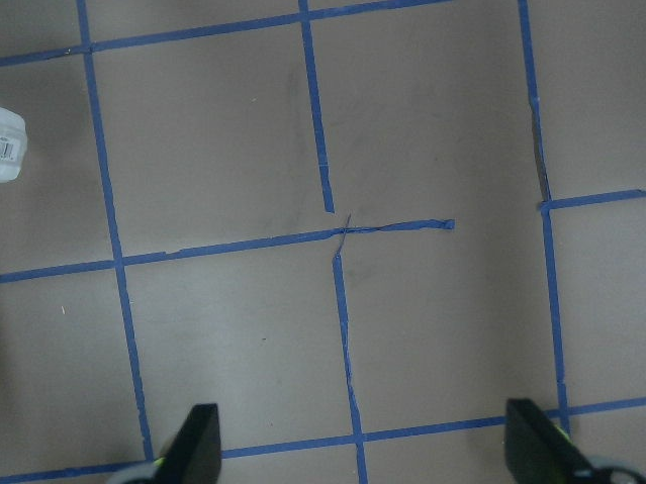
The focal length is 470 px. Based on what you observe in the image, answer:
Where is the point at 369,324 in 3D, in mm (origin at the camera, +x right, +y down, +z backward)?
(53, 94, -534)

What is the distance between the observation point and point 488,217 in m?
0.52

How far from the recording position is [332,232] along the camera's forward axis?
0.53 meters

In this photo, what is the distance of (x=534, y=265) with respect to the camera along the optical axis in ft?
1.73

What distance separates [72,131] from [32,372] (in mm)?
281

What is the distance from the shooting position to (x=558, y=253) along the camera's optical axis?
0.53m

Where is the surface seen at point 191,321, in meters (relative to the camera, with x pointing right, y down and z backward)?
(-0.150, 0.091, -0.536)

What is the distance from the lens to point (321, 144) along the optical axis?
0.52 m

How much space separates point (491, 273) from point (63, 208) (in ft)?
1.60

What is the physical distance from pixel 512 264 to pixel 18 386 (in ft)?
1.92

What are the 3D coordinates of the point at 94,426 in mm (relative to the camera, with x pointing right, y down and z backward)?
(-267, 216, -546)

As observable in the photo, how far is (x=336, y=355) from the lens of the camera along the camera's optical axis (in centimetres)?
53.7

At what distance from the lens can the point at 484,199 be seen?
52.3 cm

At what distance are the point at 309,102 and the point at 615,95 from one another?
1.100ft

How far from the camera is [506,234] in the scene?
20.68 inches

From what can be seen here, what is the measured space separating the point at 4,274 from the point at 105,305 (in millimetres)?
121

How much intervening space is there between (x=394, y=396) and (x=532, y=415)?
42.9 centimetres

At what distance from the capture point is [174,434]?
0.55 m
